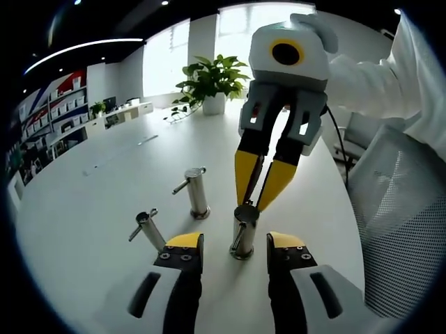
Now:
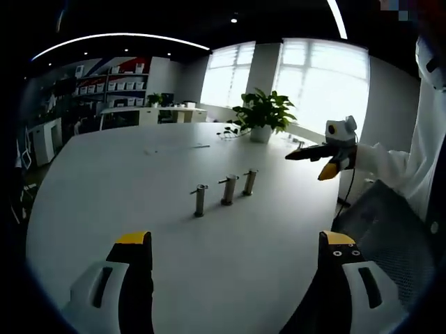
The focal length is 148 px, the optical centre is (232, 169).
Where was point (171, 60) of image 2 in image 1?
[106, 63]
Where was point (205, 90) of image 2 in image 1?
[146, 82]
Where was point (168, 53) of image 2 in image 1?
[102, 57]
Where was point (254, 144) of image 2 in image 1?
[209, 118]
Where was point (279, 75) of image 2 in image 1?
[220, 46]
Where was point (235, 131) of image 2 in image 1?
[185, 110]
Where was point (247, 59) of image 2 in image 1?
[184, 38]
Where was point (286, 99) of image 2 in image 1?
[235, 59]
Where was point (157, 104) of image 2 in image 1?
[101, 112]
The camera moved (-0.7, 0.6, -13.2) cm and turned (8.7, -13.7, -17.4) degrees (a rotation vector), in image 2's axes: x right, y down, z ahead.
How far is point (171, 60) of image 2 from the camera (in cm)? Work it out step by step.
Match in image 1: (106, 63)
Lens distortion: too large to triangulate
Depth ≈ 400.0 cm
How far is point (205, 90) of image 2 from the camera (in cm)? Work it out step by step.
Match in image 1: (146, 82)
Lens distortion: too large to triangulate
Depth ≈ 393.8 cm
